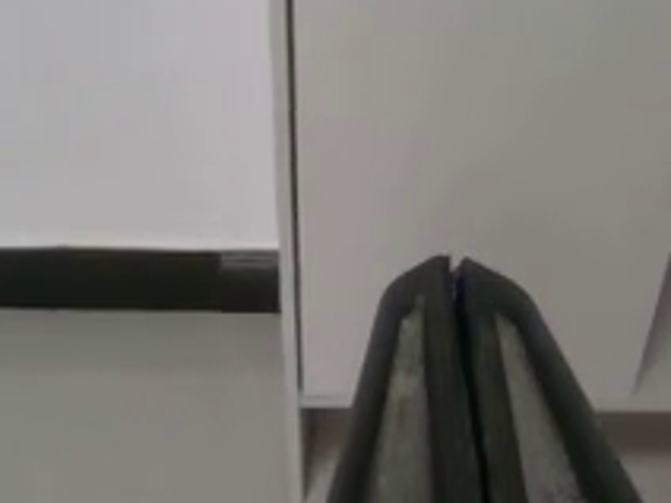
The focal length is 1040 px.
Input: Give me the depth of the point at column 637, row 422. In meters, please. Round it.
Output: about 0.91 meters
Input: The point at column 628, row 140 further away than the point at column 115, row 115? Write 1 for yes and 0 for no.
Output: 0
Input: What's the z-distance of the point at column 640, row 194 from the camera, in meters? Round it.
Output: about 0.65 meters
